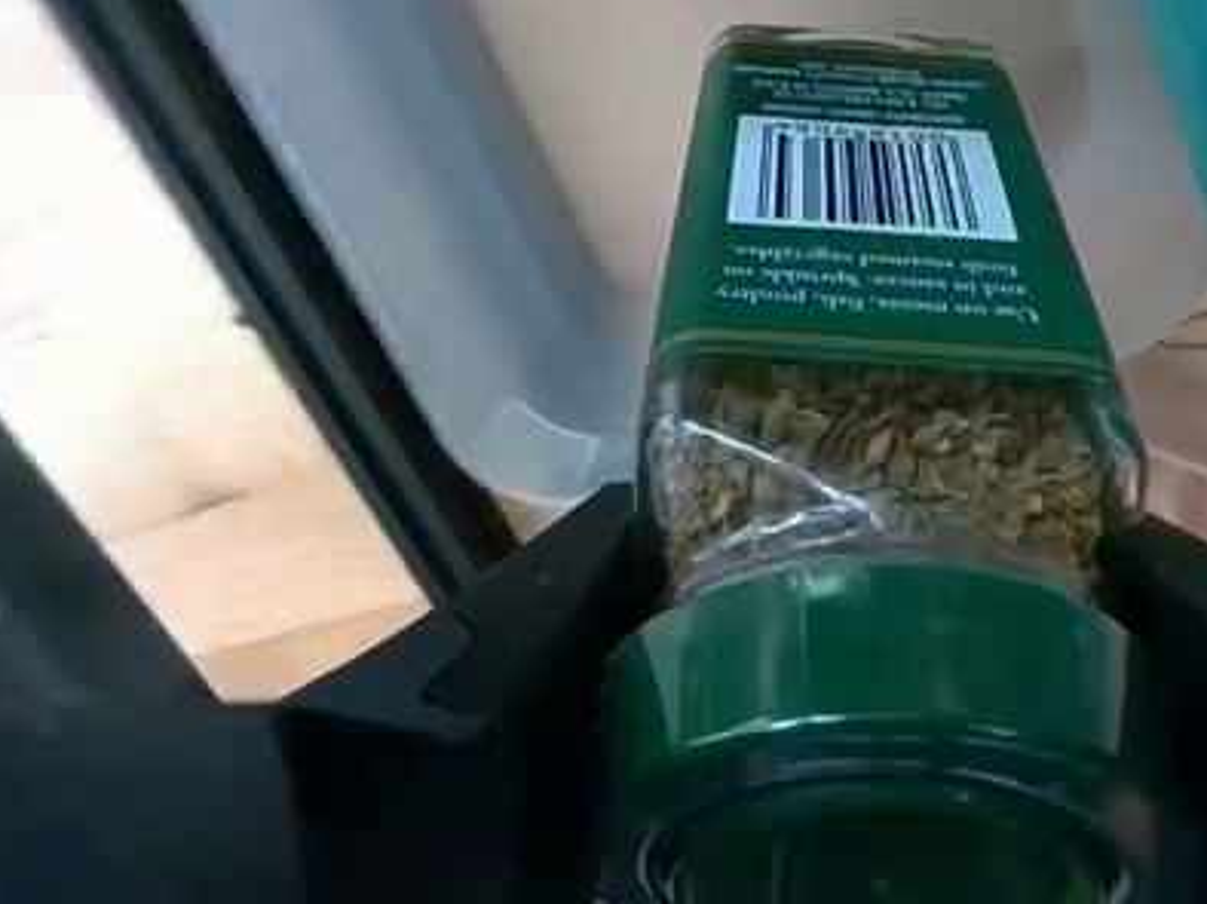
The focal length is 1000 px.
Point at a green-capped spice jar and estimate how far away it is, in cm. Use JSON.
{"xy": [868, 706], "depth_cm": 6.2}
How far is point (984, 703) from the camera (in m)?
0.063
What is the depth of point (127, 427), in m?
0.275
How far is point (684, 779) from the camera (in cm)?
6.5
